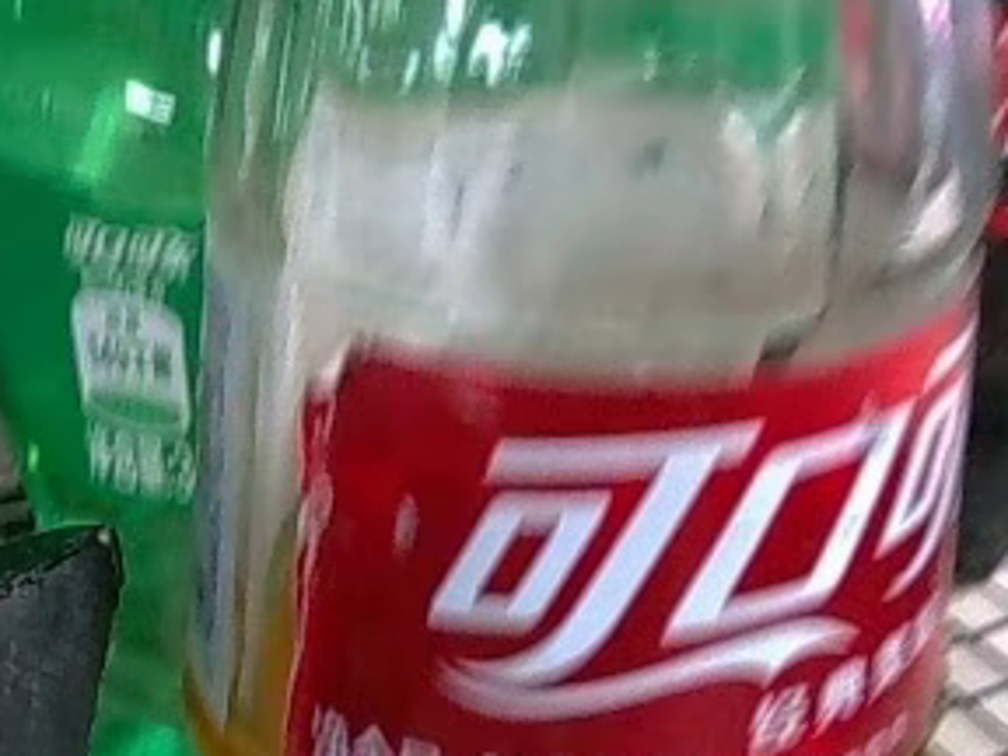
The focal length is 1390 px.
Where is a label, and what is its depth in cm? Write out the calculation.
Location: (628, 628)
Endpoints: (302, 589), (946, 589)
Apparent span = 946 - 302 = 644 px
Real span ≈ 4.1 cm
Depth = focal length * real span / apparent span = 1390 * 4.1 / 644 = 8.8 cm
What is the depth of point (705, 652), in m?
0.082
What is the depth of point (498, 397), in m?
0.077
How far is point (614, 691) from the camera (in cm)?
8.3
